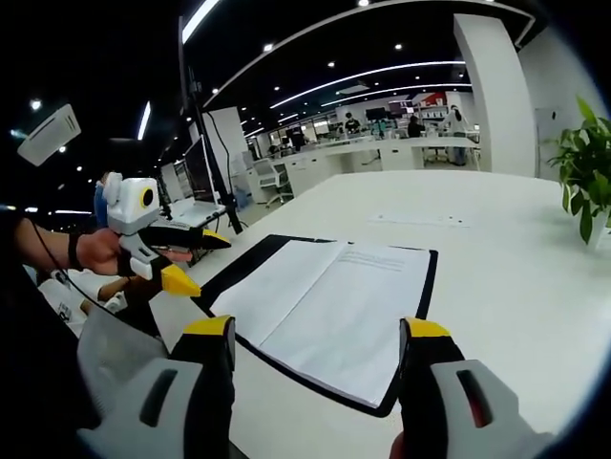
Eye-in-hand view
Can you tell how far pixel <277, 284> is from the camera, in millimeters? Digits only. 395
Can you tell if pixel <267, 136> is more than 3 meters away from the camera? Yes.
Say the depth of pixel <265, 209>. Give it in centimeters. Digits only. 344.9
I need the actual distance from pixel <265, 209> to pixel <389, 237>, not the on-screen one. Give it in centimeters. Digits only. 319.1
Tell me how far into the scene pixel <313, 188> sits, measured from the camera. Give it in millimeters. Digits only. 1043
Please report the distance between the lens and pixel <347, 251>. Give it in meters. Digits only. 0.428
